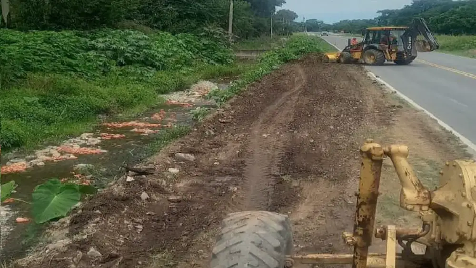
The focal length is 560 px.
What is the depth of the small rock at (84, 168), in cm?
969.1
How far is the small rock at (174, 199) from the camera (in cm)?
727.7
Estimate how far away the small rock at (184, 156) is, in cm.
943.0
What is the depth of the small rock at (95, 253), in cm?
548.0
